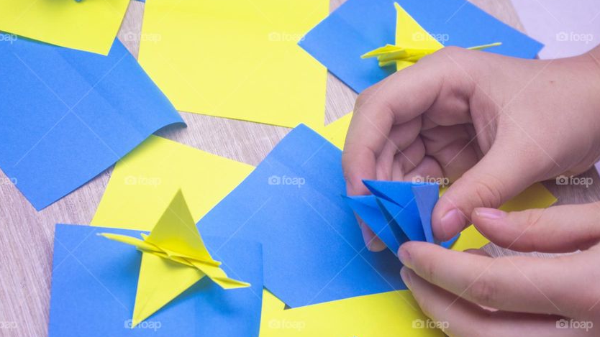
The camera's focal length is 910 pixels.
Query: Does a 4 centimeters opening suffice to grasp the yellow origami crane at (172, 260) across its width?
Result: No.
